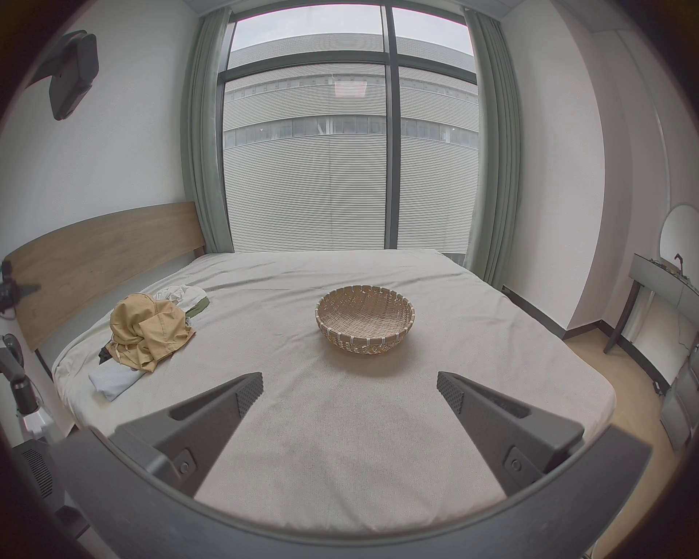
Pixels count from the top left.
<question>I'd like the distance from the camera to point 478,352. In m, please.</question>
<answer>~0.433m</answer>
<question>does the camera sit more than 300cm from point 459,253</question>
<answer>no</answer>
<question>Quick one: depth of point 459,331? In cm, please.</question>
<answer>~52.2cm</answer>
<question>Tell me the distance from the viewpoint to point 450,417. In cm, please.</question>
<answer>~28.3cm</answer>
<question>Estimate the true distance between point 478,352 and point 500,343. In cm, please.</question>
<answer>~10.5cm</answer>
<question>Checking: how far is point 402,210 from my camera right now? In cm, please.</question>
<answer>~138.6cm</answer>
